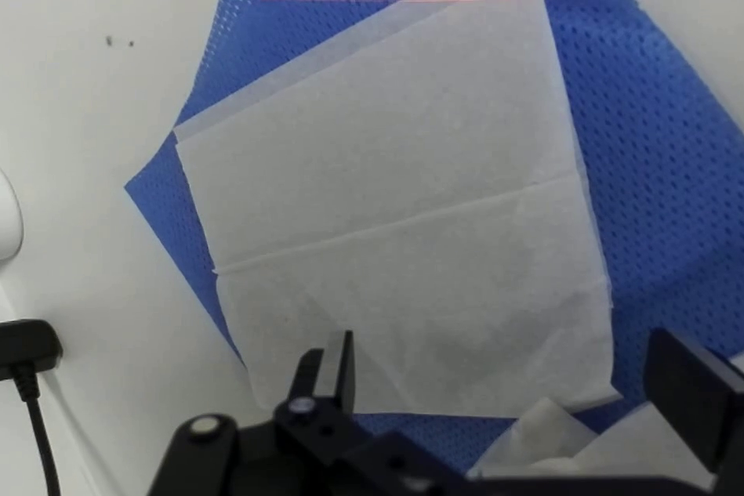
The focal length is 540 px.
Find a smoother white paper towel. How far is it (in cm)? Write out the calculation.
Pixel: (389, 194)
Endpoints: (356, 53), (436, 412)
Size in the image = √((436 - 356)² + (412 - 53)²) = 368 px
Actual size ≈ 14.9 cm
Distance = focal length × actual size / size in the image = 540 × 14.9 / 368 = 21.9 cm
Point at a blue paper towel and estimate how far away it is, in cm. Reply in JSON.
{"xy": [727, 273], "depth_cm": 16.7}
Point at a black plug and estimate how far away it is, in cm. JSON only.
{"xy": [16, 345], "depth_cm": 39.0}
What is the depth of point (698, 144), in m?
0.159
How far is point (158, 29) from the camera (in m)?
0.265
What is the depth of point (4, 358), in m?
0.382
